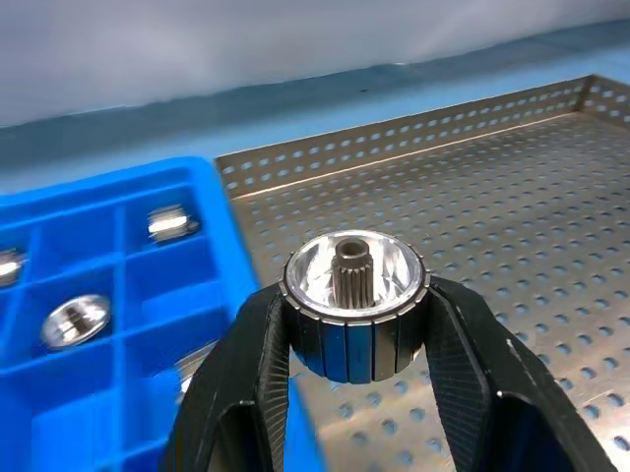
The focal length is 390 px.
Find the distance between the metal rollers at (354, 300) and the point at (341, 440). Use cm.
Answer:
13.3 cm
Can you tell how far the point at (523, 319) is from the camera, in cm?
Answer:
Roughly 23.6 cm from the viewpoint.
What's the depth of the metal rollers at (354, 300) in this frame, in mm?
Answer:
The depth is 86 mm.
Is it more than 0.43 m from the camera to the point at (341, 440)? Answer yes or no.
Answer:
No.
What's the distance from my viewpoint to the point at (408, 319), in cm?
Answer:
It's roughly 8.2 cm from the lens.
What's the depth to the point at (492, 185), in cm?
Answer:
Roughly 34.2 cm from the viewpoint.
